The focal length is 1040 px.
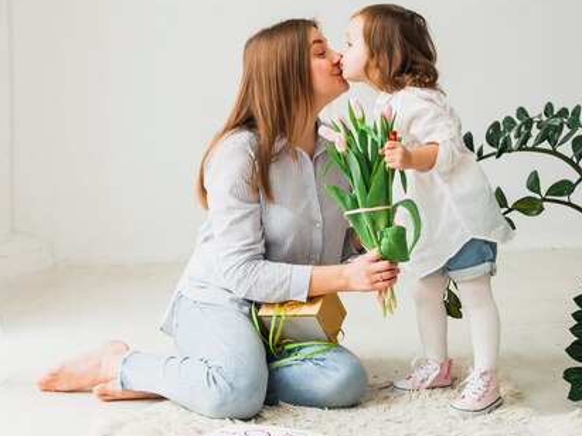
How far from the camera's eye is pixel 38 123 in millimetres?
4226

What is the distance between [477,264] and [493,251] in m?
0.07

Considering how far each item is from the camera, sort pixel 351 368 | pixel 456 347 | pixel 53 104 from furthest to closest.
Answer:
pixel 53 104, pixel 456 347, pixel 351 368

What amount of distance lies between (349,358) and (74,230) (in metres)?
2.23

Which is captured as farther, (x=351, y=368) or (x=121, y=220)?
(x=121, y=220)

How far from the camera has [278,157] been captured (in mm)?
2426

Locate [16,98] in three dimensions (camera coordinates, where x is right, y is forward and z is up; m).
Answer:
(-1.11, 4.19, 0.48)

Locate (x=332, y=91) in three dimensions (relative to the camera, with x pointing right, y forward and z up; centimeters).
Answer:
(10, 245, 30)

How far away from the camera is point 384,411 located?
2326 mm

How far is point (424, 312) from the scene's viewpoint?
249 centimetres

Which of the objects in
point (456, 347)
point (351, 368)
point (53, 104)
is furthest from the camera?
point (53, 104)

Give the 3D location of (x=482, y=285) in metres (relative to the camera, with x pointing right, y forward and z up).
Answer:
(0.44, 2.39, -0.15)

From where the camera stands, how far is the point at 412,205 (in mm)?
2198

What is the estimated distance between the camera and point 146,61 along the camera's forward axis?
14.0 ft

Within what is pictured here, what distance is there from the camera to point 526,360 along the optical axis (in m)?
2.79

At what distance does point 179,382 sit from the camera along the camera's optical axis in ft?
7.55

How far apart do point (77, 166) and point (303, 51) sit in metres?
2.10

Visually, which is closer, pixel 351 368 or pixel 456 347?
pixel 351 368

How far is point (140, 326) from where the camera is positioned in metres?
3.23

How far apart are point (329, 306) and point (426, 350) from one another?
0.31m

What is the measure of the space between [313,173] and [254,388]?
0.54 meters

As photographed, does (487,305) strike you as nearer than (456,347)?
Yes

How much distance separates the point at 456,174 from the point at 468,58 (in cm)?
220
